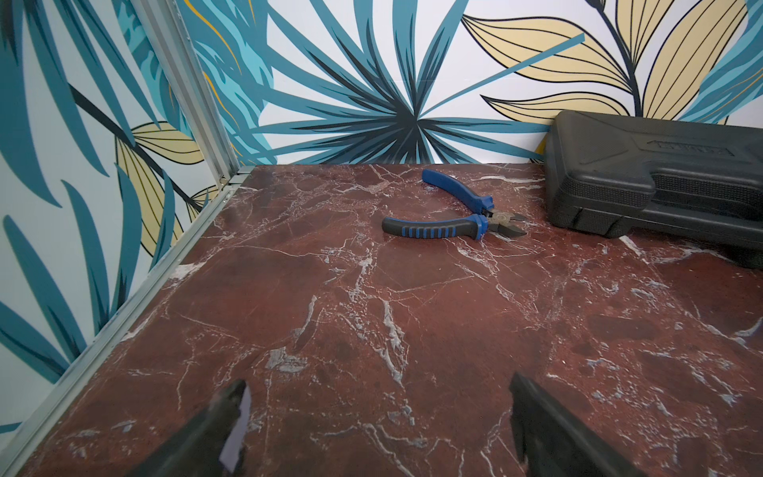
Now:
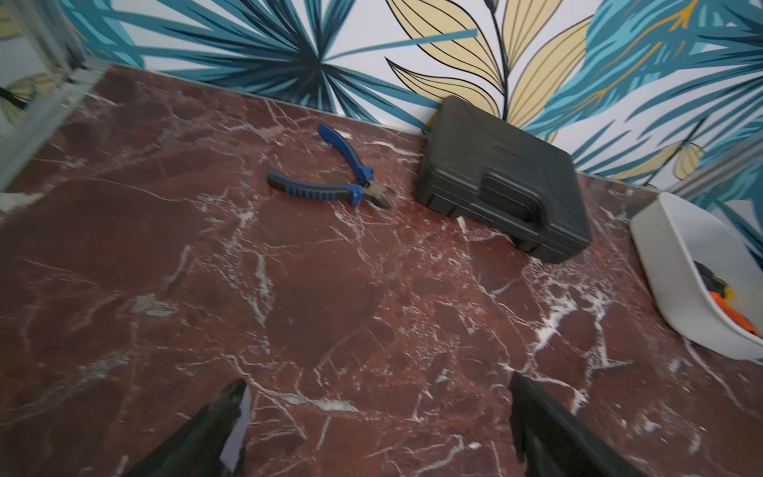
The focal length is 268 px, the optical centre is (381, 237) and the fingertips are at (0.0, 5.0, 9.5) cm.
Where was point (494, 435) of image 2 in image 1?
out of view
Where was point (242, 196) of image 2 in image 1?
[360, 245]
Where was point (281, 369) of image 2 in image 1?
[433, 448]
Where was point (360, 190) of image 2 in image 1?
[484, 220]
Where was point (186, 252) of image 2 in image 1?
[313, 302]
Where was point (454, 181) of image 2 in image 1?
[611, 184]
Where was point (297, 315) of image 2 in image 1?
[440, 371]
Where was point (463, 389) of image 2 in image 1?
out of view
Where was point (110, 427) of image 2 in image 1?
out of view
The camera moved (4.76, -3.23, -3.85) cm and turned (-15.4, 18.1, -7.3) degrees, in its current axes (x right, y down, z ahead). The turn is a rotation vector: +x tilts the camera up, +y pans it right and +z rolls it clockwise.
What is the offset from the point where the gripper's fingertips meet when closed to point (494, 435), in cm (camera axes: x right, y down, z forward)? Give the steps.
Same point in image 1: out of view, so can't triangulate
Estimated depth ≈ 24.4 cm
Right of the camera ≈ 10.3 cm
Down from the camera ≈ 16.9 cm
Offset = (right, down, depth) - fingertips = (10.3, 16.9, 24.4) - (0.0, 5.0, 9.5) = (10.3, 11.9, 14.9) cm
Between the fingers? no
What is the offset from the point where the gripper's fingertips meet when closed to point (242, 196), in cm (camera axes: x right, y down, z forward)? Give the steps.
Same point in image 1: (360, 245)
Lens distortion: small, but non-square pixels can throw off triangulation
Estimated depth ≈ 29.4 cm
Right of the camera ≈ -15.2 cm
Down from the camera ≈ -4.2 cm
Offset = (right, down, depth) - fingertips = (-15.2, -4.2, 29.4) - (0.0, 5.0, 9.5) = (-15.2, -9.2, 19.9) cm
Between the fingers? no
